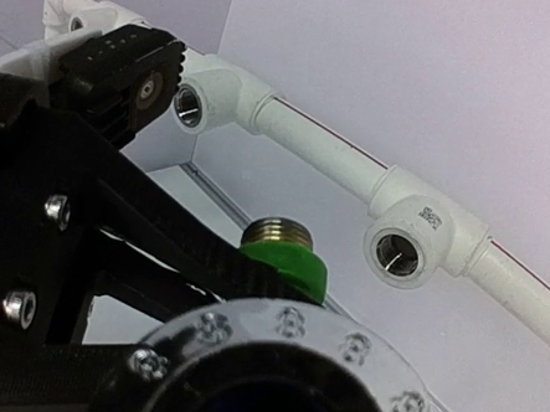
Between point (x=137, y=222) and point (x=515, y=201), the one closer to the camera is point (x=137, y=222).
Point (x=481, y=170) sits 19.6 in from the camera.
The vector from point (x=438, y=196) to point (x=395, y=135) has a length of 15.2 in.
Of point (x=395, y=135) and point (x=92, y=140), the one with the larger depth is point (x=395, y=135).
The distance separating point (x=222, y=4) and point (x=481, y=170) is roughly 20.9 in.
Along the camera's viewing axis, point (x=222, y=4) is 28.6 in out.
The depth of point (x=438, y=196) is 8.3 in.
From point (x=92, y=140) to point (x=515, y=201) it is 20.1 in.
